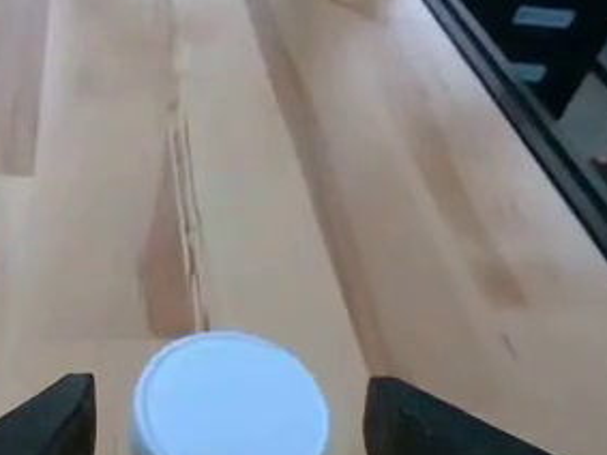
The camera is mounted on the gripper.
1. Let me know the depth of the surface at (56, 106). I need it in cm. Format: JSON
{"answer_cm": 23.8}
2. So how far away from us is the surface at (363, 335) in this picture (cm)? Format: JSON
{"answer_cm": 19.3}
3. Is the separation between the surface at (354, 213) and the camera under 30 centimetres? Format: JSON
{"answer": true}
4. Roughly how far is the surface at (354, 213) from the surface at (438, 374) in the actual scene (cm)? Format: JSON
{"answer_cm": 6.4}
